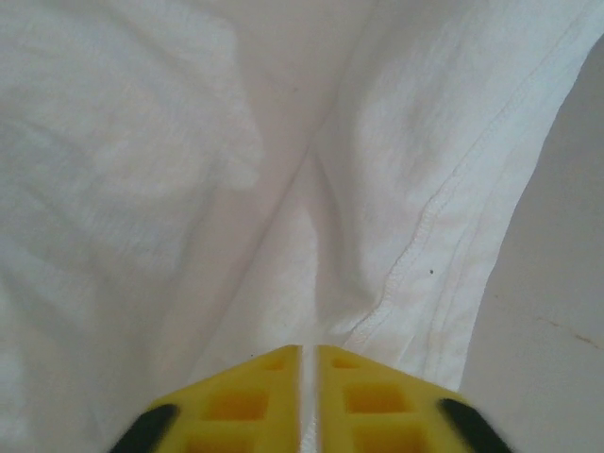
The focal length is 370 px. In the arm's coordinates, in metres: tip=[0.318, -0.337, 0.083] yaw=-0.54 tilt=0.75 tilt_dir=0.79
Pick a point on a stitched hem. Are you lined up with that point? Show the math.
Stitched hem: at (415, 236)
Where the gripper would land, going straight down: (276, 351)
Error right in the image: about 0.051 m
Error up in the image: about 0.042 m
Image right, in the arm's axes = (cos(yaw), sin(yaw)) = (cos(-0.54), sin(-0.54)) = (0.858, -0.514)
Image up, in the arm's axes = (-sin(yaw), cos(yaw)) = (0.514, 0.858)
Move = error right * image right + error up * image up = 0.051 * (0.858, -0.514) + 0.042 * (0.514, 0.858) = (0.065, 0.010) m
Goal = tip + move = (0.318, -0.337) + (0.065, 0.010) = (0.383, -0.327) m
Distance to move = sqrt(0.065^2 + 0.010^2) = 0.066 m
Lined up (within 0.02 m)? 0.066 >= 0.02, so no
